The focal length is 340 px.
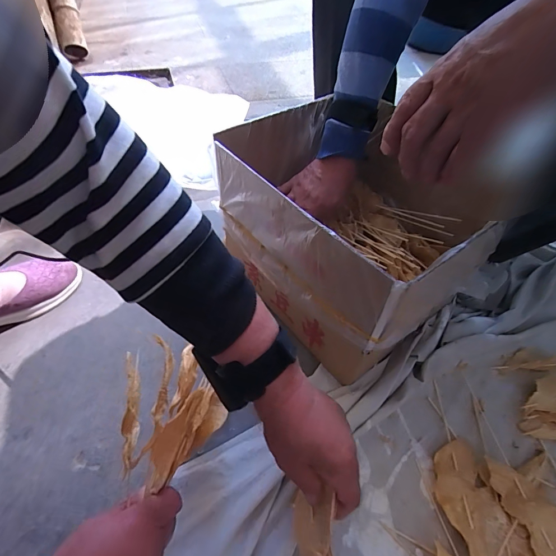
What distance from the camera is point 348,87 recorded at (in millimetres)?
478

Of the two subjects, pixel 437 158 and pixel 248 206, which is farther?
pixel 248 206

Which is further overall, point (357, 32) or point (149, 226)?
point (357, 32)

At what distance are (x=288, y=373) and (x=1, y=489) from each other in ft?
1.198

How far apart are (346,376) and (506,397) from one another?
0.235 metres

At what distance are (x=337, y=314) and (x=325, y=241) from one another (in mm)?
91

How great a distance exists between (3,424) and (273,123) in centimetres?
52.9

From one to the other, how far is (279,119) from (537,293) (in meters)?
0.520

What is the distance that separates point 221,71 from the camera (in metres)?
1.226

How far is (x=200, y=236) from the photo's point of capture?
0.757ft

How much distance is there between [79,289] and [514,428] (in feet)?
2.187

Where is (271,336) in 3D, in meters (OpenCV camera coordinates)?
(-0.005, 0.044, 0.254)

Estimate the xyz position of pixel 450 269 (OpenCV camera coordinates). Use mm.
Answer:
(173, -8, 340)

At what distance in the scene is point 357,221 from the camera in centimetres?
56.3

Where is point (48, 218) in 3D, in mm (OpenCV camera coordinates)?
(-140, -36, 208)

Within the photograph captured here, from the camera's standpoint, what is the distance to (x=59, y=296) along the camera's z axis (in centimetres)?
52.2

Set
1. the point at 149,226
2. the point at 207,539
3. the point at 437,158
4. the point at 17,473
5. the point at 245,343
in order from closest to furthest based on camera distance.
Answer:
1. the point at 149,226
2. the point at 245,343
3. the point at 437,158
4. the point at 207,539
5. the point at 17,473

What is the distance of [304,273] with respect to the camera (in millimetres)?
399

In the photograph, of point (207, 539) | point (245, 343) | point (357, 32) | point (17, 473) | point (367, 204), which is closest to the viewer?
point (245, 343)

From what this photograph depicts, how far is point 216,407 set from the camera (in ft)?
1.206

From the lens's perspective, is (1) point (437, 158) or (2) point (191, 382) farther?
(2) point (191, 382)

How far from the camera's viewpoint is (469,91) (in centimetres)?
24.8

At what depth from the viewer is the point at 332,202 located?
507 mm
